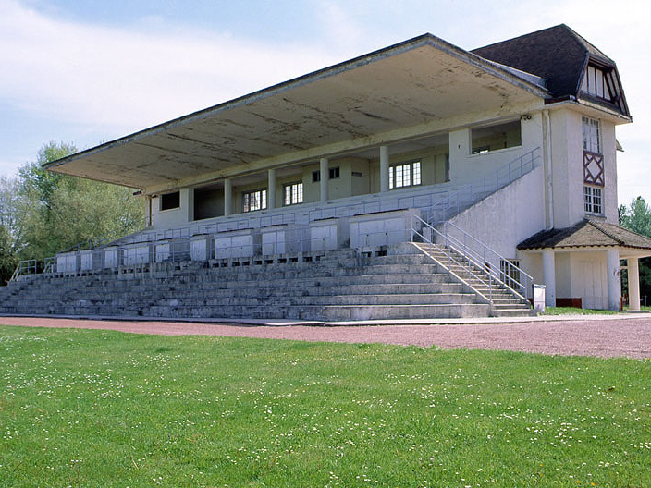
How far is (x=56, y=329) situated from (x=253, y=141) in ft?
70.4

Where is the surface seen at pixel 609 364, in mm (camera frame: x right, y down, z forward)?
(3783, 1606, 9050)

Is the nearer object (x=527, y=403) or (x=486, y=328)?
(x=527, y=403)

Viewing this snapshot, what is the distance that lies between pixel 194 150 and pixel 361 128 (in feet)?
35.9

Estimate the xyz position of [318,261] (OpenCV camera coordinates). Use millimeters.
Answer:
(-283, 692, 27405)

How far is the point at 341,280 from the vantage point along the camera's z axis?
23.7 m

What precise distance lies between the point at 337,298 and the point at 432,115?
14074 mm

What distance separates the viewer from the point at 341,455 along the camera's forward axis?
5471mm

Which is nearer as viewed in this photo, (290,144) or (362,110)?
(362,110)

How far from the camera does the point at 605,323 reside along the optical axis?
18.6 m

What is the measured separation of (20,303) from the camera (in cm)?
3623

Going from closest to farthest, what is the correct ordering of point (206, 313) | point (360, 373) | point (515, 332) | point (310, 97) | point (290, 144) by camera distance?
point (360, 373), point (515, 332), point (206, 313), point (310, 97), point (290, 144)

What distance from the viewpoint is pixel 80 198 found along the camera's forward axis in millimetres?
54660

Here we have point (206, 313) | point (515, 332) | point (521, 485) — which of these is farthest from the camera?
point (206, 313)

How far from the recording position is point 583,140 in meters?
31.4

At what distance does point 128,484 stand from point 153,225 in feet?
161

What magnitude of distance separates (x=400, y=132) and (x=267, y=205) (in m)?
14.6

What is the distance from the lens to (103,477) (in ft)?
16.8

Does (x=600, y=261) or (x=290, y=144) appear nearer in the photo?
(x=600, y=261)

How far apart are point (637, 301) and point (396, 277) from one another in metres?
16.1

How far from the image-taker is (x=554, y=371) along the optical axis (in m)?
8.74

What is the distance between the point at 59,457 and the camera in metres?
5.59

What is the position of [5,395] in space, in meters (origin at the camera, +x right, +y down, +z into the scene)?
(-3.83, 1.81, 8.06)
